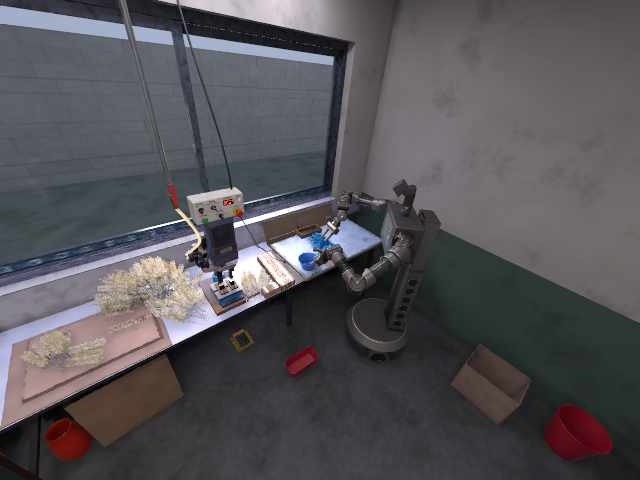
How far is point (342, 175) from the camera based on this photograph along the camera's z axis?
95.99 inches

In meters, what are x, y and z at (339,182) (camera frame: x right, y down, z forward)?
(0.191, -0.562, 2.458)

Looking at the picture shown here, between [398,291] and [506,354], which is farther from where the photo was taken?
[506,354]

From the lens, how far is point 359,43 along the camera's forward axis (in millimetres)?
1875

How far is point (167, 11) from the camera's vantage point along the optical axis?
3.943 ft

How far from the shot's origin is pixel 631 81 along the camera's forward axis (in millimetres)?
1225

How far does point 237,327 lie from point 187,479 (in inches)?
40.76

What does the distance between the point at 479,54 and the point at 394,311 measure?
1.866 metres

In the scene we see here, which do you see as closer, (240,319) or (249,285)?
(249,285)

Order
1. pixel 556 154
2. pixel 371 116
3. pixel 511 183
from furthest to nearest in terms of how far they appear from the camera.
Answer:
pixel 371 116 → pixel 511 183 → pixel 556 154

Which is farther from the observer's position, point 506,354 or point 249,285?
point 506,354

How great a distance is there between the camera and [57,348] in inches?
46.84

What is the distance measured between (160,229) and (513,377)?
108.27 inches

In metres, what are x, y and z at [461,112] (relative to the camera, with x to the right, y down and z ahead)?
(1.022, -0.921, 1.815)

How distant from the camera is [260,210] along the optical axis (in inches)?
82.48

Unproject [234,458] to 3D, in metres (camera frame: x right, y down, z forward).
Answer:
(-0.523, 1.336, 1.537)

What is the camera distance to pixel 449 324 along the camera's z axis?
7.967 feet

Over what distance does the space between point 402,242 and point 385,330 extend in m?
1.001

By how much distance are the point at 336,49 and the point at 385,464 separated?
2.899m

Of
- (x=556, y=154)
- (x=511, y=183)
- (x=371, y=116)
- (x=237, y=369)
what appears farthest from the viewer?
(x=371, y=116)

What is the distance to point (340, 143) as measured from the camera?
2.264m

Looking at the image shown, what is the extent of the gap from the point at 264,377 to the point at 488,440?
163.3 centimetres

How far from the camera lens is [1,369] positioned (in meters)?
1.155
